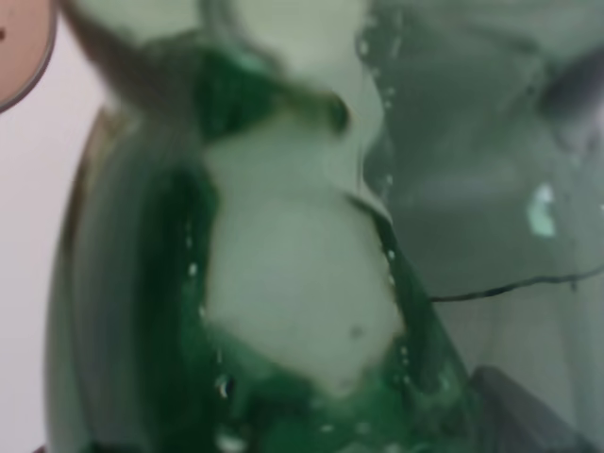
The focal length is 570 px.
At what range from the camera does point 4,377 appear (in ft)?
0.70

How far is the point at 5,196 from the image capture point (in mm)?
226

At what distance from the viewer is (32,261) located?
229 mm

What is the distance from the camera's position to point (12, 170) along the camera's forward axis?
0.753 ft

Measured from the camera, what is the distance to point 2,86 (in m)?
0.23
